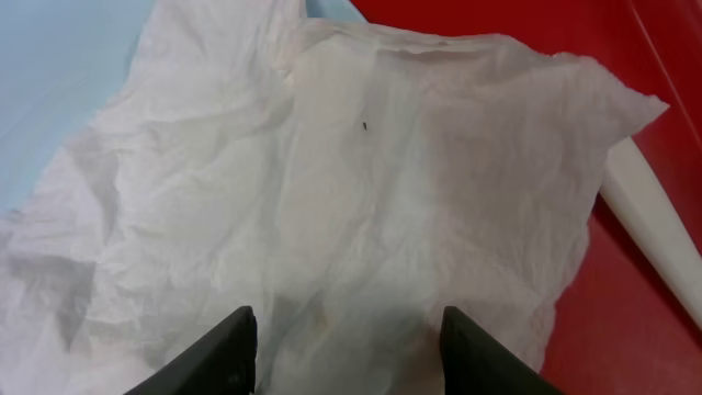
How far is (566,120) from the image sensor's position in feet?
0.368

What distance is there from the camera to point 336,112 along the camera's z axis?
11.0cm

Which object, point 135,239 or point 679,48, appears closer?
point 135,239

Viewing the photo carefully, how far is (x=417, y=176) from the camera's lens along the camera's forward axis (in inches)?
4.32

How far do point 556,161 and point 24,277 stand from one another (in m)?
0.165

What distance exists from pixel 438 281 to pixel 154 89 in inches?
4.21

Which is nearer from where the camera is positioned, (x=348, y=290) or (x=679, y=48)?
(x=348, y=290)

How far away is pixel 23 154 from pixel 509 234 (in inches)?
6.44

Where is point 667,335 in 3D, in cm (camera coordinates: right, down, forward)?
(11.8, 5.1, 13.1)

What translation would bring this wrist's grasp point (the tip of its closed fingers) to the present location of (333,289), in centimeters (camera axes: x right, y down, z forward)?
(-0.4, -0.8, 0.8)

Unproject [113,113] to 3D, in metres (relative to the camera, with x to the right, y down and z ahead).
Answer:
(-0.075, -0.027, 0.112)

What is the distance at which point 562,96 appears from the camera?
4.43 inches

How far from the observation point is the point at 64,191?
0.108m

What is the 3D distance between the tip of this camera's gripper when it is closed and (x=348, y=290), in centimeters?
1.0

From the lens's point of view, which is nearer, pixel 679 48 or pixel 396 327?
pixel 396 327

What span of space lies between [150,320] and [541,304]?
117mm

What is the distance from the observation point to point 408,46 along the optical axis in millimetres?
115

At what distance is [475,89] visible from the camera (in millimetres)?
114

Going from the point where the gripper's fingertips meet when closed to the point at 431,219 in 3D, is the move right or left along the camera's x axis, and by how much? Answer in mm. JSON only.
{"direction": "right", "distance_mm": 25}

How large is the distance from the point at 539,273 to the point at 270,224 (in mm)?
83

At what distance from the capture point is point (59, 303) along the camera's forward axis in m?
0.104

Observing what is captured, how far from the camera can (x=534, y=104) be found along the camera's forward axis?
112 mm

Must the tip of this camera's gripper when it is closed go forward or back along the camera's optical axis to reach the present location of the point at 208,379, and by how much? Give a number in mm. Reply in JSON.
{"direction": "back", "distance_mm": 30}

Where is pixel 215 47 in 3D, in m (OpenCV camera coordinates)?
(-0.044, -0.049, 0.114)

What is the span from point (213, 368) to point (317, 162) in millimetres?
62
